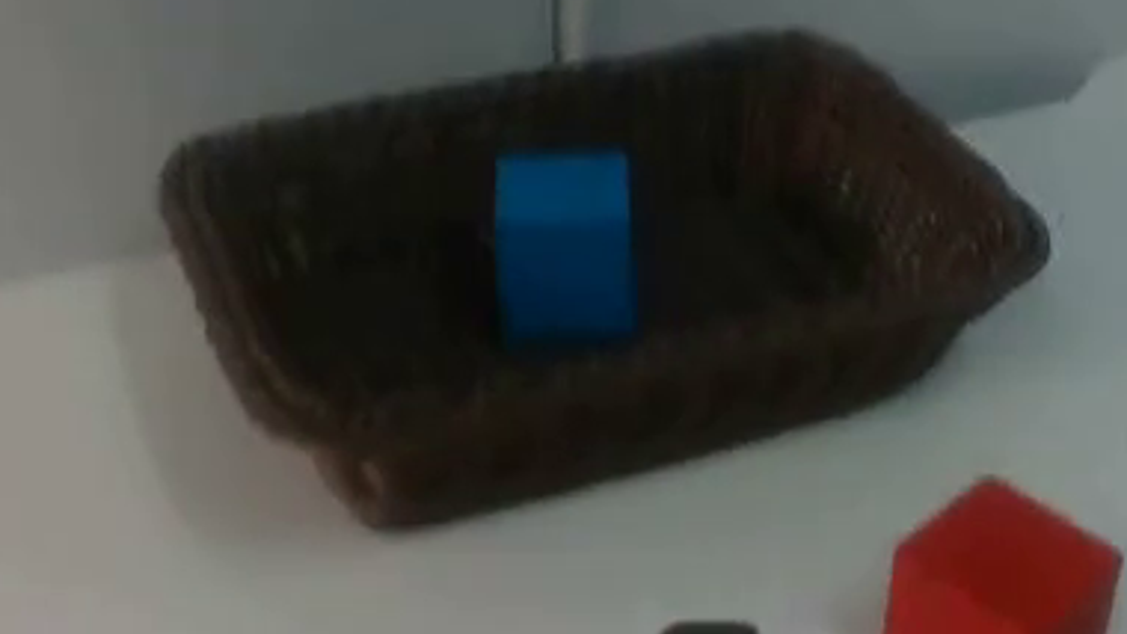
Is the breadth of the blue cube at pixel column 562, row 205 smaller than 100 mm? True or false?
True.
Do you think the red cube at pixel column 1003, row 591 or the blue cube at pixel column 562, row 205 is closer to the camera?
The red cube.
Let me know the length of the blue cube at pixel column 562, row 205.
68 mm.
